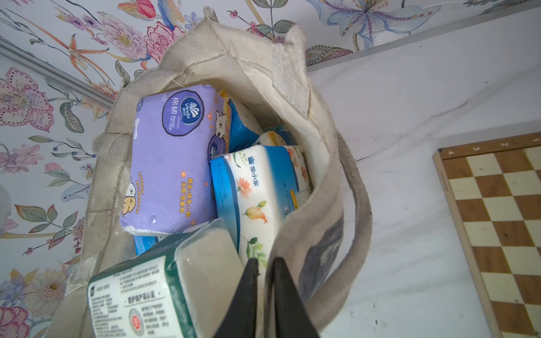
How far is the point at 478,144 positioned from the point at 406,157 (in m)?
0.08

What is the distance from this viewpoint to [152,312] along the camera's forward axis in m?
0.12

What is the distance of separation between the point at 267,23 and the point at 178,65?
0.31 meters

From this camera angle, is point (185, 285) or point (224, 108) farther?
point (224, 108)

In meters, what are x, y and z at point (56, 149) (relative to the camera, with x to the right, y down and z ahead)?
(-0.694, -0.037, 0.632)

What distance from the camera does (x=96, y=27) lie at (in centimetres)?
47.1

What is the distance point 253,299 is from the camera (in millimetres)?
69

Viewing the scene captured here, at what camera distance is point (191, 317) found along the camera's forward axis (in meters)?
0.12

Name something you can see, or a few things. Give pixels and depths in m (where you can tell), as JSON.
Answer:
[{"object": "lilac pack", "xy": [170, 164], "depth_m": 0.178}, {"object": "wooden chessboard", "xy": [497, 219]}, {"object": "cream canvas bag", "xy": [293, 88], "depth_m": 0.133}, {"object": "green-white pack", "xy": [131, 298], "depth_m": 0.133}, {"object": "blue-white floral pack", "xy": [257, 187], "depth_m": 0.150}]

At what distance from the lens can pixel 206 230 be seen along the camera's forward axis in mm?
142

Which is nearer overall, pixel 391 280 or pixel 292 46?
pixel 292 46

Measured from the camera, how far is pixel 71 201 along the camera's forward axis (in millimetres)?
660

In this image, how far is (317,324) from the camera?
0.14m

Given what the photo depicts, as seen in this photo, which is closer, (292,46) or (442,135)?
(292,46)

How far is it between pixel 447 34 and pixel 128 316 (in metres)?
0.56

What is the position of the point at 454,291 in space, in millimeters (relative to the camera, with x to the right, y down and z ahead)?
(244, 155, 243)

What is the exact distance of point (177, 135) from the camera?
183 mm

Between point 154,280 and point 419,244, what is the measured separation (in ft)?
1.09
